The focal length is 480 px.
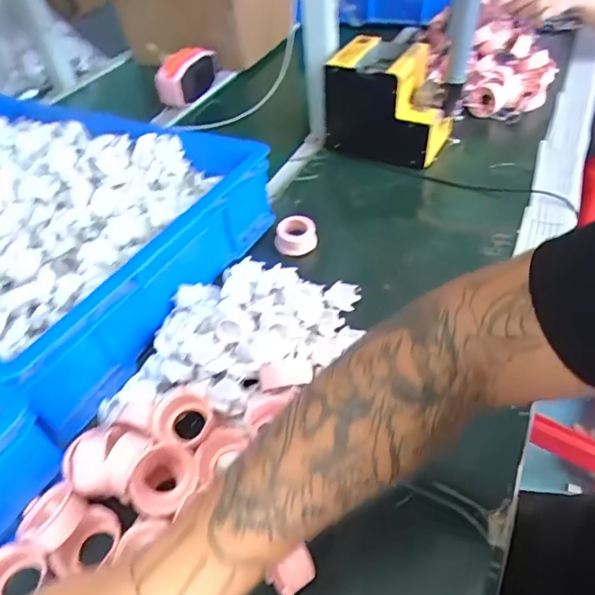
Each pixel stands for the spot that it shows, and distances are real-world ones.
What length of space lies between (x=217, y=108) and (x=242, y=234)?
601 millimetres

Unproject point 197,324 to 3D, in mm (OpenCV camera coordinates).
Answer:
(-107, 29, 513)

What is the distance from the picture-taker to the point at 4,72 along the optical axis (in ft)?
3.722

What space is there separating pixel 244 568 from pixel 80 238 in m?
0.491

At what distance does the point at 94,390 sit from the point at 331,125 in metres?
0.568

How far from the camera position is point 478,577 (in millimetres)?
373

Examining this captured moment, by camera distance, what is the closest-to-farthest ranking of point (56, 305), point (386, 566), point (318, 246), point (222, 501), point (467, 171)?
point (222, 501)
point (386, 566)
point (56, 305)
point (318, 246)
point (467, 171)

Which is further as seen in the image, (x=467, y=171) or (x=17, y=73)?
(x=17, y=73)

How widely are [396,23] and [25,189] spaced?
1084mm

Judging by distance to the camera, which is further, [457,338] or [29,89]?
[29,89]

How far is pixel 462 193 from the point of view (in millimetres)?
701

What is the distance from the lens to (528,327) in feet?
0.840

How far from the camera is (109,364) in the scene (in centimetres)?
51.2

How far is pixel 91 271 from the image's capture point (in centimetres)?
51.7

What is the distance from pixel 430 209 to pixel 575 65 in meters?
0.458

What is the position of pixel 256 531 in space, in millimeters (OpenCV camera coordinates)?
(-23, 128, 261)

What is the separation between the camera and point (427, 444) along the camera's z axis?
0.934 ft

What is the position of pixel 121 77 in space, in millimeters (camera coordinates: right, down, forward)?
(-486, -605, 1314)

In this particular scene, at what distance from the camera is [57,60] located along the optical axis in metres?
1.137

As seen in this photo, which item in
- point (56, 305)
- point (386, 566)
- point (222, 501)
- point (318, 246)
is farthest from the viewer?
point (318, 246)

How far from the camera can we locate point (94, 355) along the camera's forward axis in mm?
503

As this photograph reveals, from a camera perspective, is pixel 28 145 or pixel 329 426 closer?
pixel 329 426

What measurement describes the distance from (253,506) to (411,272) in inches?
16.01
